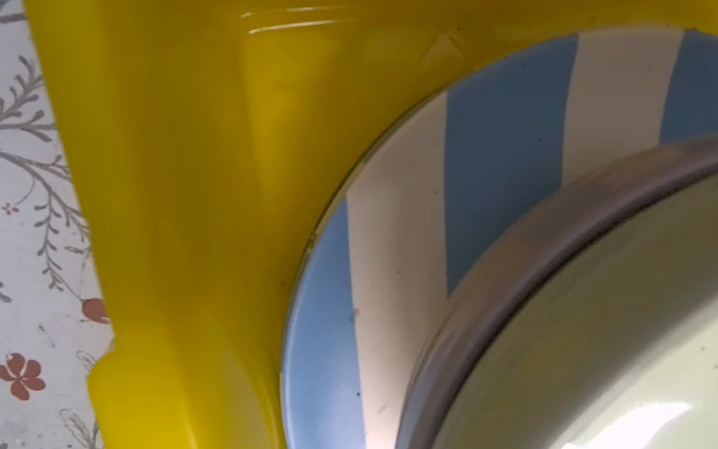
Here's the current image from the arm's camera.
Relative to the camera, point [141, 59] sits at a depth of 106 millimeters.
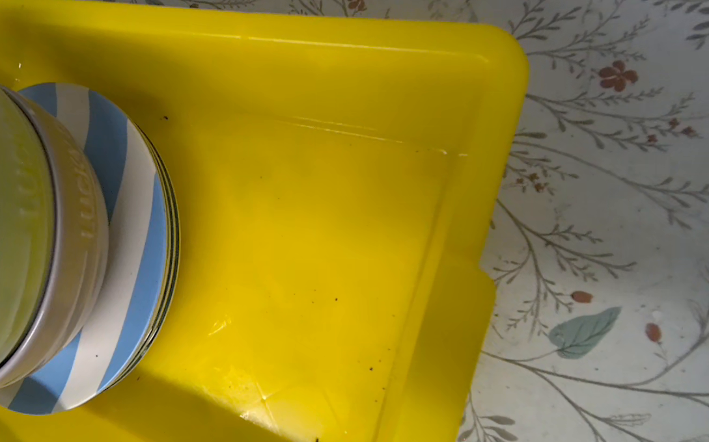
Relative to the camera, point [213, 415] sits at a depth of 257 millimeters.
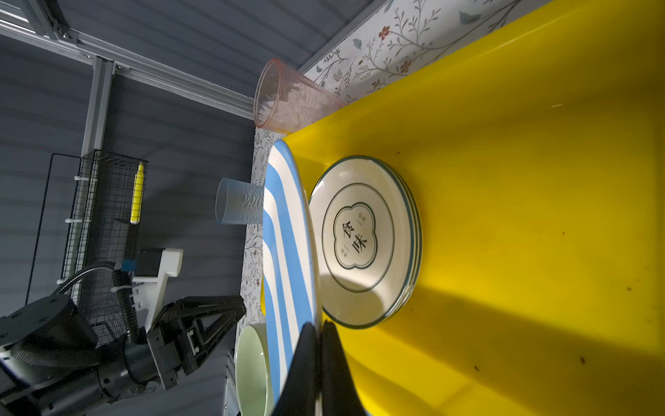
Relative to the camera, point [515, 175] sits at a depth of 192 millimeters.
